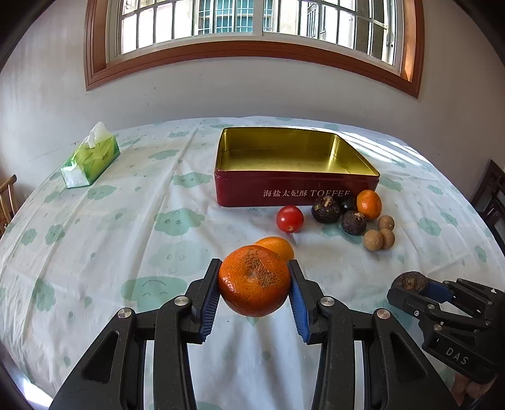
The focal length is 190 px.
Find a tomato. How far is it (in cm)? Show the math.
Position in the image: (289, 218)
Edges: (290, 205), (290, 233)
Size in pixels = 233 − 205 = 28 px
Real size ≈ 3.0 cm
Depth = focal length × real size ÷ size in pixels = 190 × 3.0 ÷ 28 = 20.4 cm
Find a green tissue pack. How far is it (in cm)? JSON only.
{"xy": [92, 158], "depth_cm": 28.1}
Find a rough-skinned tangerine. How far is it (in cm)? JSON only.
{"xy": [253, 280], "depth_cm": 9.2}
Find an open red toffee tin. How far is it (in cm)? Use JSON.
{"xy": [283, 189], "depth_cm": 23.5}
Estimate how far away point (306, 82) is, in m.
0.589
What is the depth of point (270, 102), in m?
0.646
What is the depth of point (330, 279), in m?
0.172
